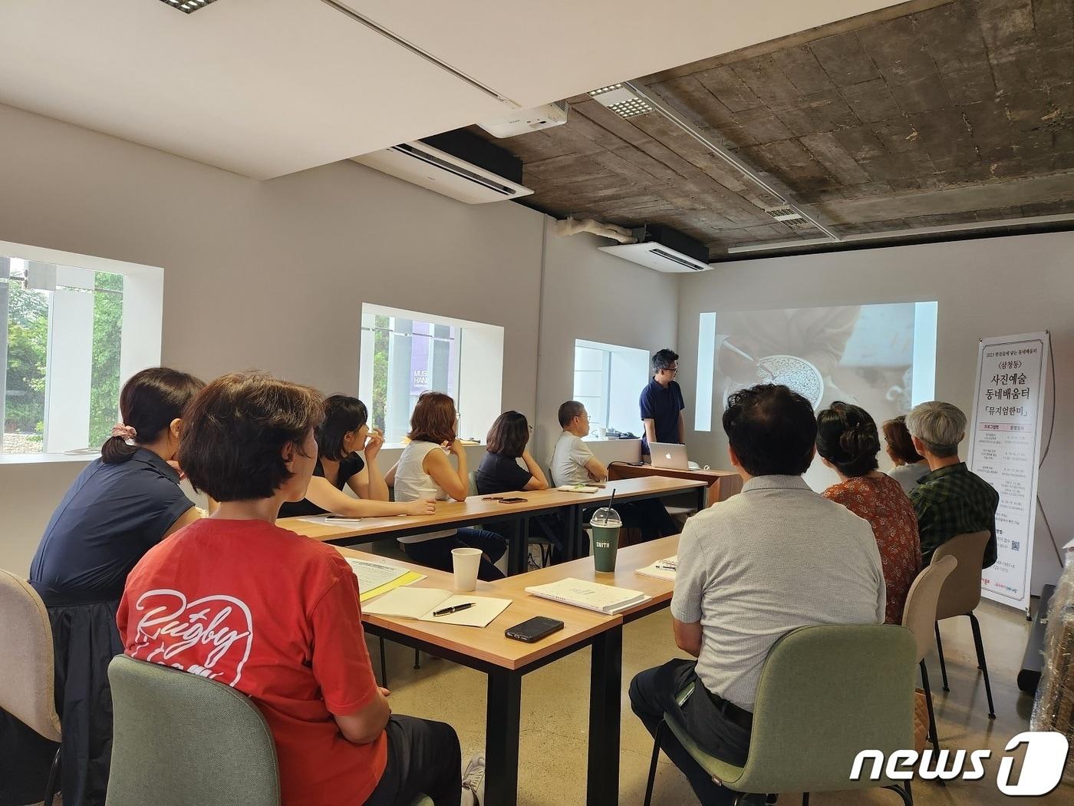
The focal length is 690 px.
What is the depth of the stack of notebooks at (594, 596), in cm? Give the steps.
Opposite edges: (525, 589), (649, 597)
Real span ~ 34.4 cm
Span in pixels = sqrt((649 - 525)**2 + (597 - 589)**2) = 124 px
Distance = focal length * real span / span in pixels = 690 * 34.4 / 124 = 191.4 cm
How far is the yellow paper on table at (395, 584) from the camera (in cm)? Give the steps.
Opposite edges: (360, 600), (422, 574)
Real span ~ 19.7 cm
Span in pixels = sqrt((422 - 360)**2 + (600 - 574)**2) = 67 px
Distance = focal length * real span / span in pixels = 690 * 19.7 / 67 = 202.9 cm
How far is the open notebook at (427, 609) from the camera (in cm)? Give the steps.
Opposite edges: (372, 599), (500, 614)
Real span ~ 33.6 cm
Span in pixels = sqrt((500 - 372)**2 + (614 - 599)**2) = 129 px
Distance = focal length * real span / span in pixels = 690 * 33.6 / 129 = 179.7 cm
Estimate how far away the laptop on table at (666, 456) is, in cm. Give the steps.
Opposite edges: (649, 454), (688, 457)
Real span ~ 32.5 cm
Span in pixels = sqrt((688 - 649)**2 + (457 - 454)**2) = 39 px
Distance = focal length * real span / span in pixels = 690 * 32.5 / 39 = 575.0 cm
